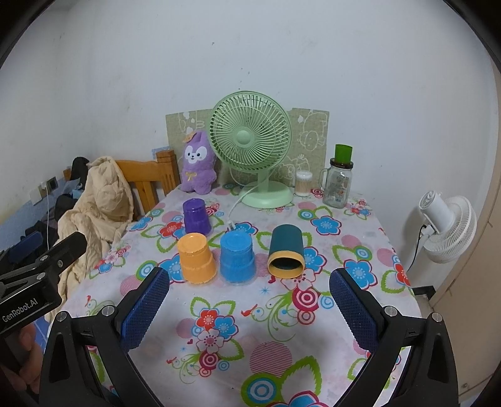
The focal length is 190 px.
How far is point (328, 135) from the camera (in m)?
0.578
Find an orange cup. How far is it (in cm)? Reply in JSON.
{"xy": [197, 262], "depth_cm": 30.5}
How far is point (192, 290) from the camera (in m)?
0.322
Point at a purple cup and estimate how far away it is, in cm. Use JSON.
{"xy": [197, 222], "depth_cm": 43.1}
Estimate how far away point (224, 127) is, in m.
0.440
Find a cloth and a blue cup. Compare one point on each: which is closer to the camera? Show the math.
Cloth: at (263, 342), depth ≈ 23.5 cm
Blue cup: at (237, 266), depth ≈ 31.2 cm
Depths: 23.5 < 31.2
Answer: cloth
